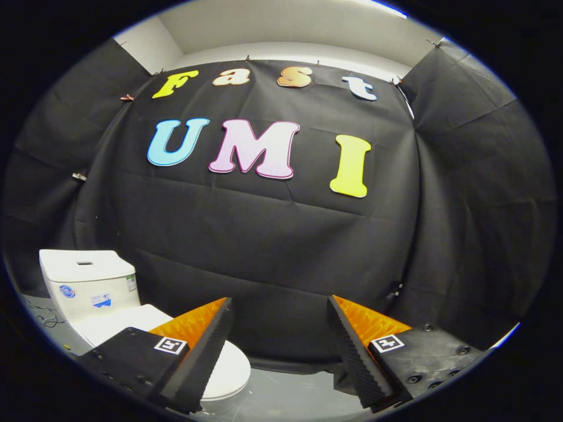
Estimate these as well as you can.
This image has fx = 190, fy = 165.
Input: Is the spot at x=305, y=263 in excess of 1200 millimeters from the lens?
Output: nope
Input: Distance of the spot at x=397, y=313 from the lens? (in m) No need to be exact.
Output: Its depth is about 0.62 meters.
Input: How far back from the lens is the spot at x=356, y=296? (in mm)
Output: About 655 millimeters.
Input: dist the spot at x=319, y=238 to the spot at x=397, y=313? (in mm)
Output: I get 546 millimeters.
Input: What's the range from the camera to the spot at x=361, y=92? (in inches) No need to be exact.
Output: Roughly 33 inches.
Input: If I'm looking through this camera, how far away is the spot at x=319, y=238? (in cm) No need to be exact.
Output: Roughly 70 centimeters.
